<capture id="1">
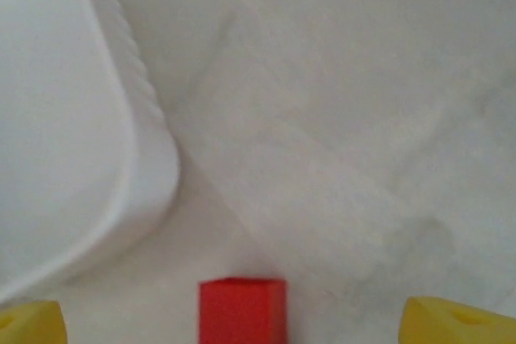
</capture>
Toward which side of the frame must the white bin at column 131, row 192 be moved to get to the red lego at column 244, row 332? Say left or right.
Right.
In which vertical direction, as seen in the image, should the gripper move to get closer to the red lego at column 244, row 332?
Down.
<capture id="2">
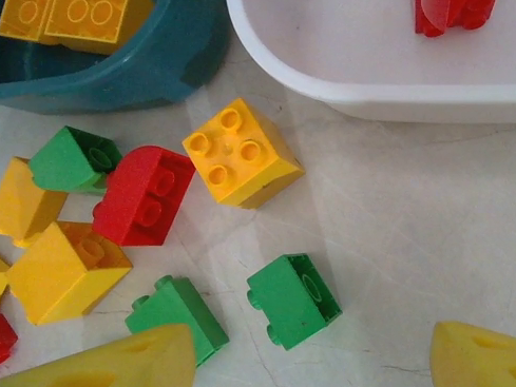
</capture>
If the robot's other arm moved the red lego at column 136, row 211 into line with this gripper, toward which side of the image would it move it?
Right.
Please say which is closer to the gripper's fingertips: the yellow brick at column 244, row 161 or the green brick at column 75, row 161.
The yellow brick.
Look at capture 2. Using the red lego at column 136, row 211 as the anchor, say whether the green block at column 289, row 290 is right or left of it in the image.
Right.
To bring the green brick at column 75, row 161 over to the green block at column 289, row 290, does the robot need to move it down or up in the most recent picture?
Down.
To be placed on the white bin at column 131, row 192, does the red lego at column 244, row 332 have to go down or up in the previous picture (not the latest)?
Up.
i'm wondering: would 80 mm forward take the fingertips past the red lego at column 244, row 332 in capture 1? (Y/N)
Y.
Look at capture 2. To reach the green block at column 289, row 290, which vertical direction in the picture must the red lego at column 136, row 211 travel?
Down.
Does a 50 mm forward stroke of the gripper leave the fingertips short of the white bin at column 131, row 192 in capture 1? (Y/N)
Y.
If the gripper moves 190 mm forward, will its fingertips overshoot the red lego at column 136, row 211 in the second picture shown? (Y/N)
Y.
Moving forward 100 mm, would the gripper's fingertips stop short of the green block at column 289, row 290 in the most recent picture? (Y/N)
N.
